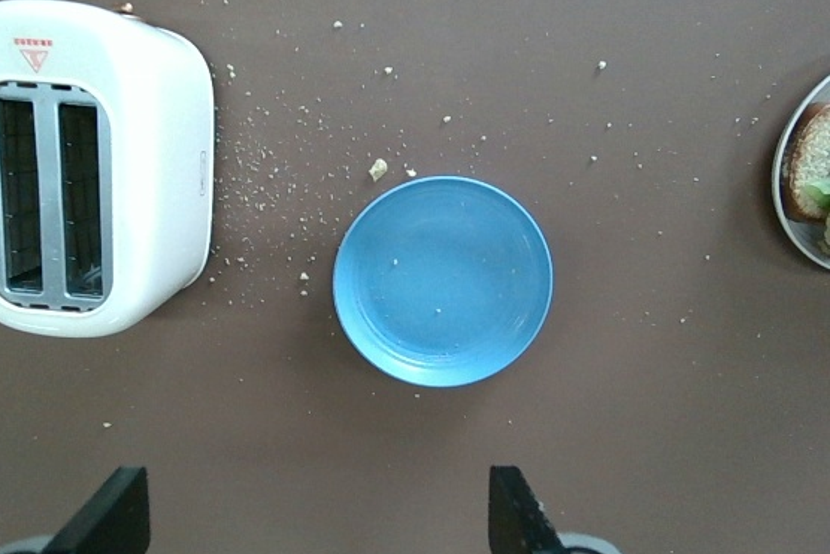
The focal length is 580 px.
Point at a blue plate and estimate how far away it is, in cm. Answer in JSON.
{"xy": [444, 265], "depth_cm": 53.7}
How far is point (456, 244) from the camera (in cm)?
53.2
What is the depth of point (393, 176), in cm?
52.4
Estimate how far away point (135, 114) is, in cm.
36.5
